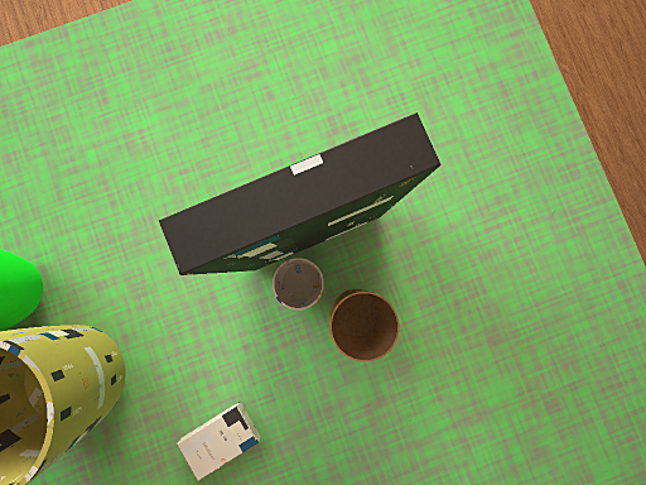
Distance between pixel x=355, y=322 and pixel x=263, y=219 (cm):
21.9
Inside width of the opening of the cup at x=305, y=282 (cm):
4.4
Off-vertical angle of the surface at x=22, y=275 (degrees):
11
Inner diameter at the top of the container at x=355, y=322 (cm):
5.5
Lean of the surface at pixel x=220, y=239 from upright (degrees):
90
